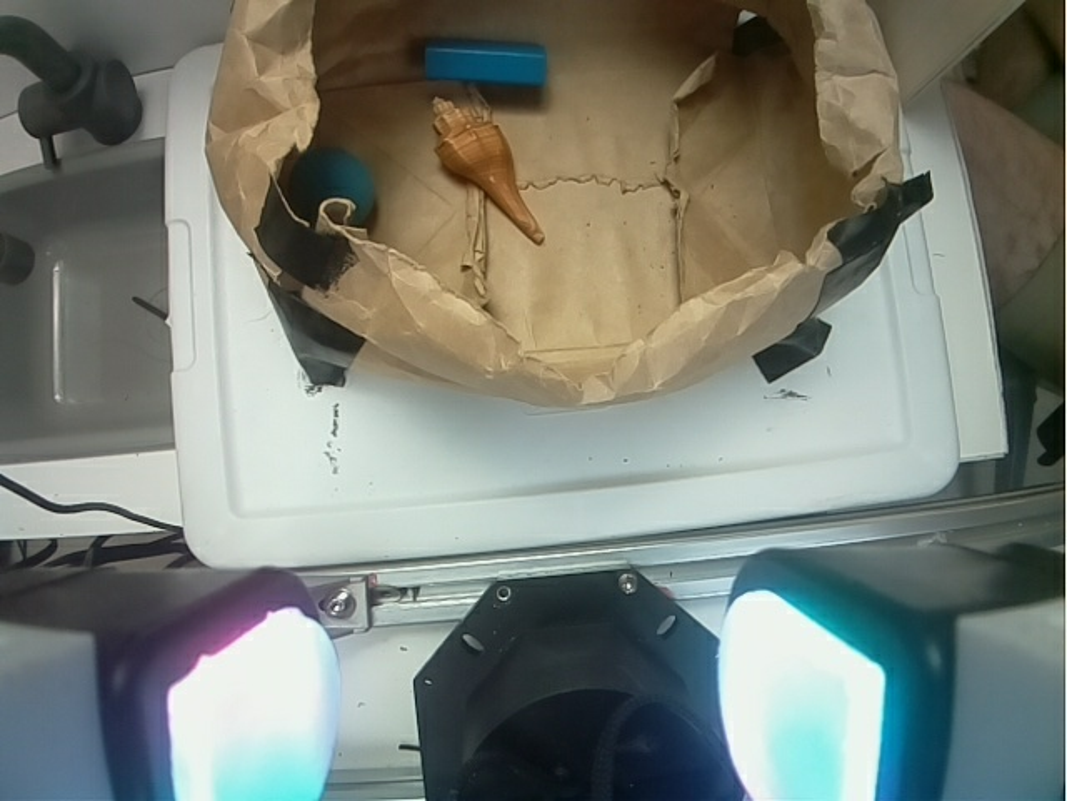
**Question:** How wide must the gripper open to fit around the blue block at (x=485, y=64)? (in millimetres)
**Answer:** approximately 22 mm

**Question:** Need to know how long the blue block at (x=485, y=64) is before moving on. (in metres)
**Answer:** approximately 0.063 m

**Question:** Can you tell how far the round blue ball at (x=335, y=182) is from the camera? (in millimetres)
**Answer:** approximately 272 mm

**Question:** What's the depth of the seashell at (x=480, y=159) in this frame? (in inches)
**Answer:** approximately 10.6 in

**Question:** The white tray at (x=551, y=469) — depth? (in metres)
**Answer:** approximately 0.283 m

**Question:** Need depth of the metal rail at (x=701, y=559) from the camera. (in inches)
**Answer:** approximately 11.0 in

